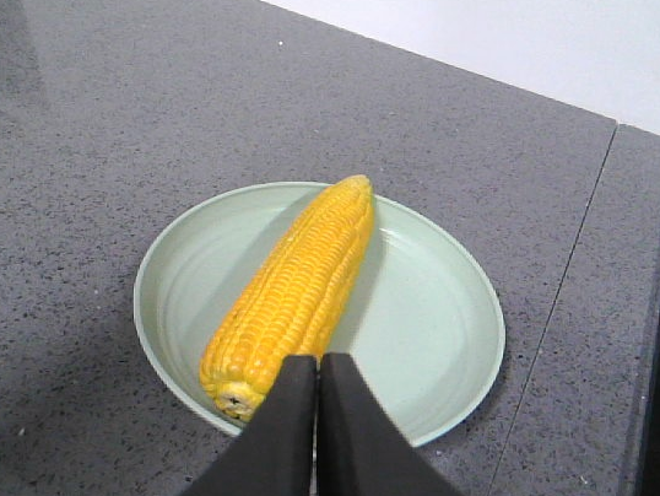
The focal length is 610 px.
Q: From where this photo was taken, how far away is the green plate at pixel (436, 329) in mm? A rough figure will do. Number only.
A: 318
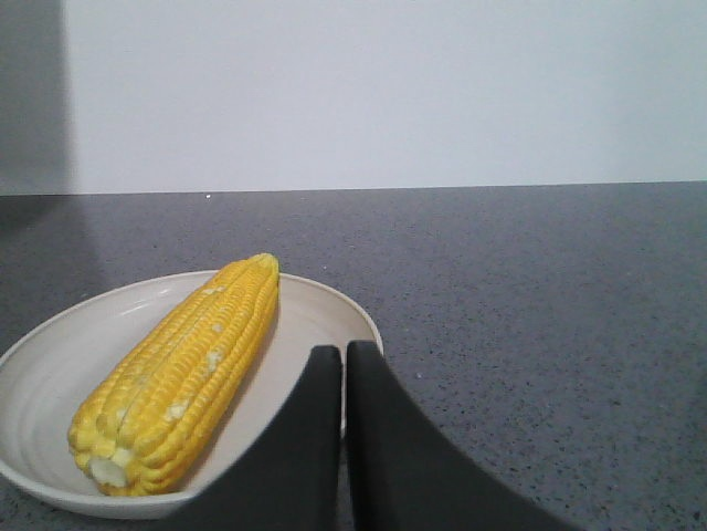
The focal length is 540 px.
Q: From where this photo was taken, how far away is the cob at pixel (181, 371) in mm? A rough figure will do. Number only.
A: 245
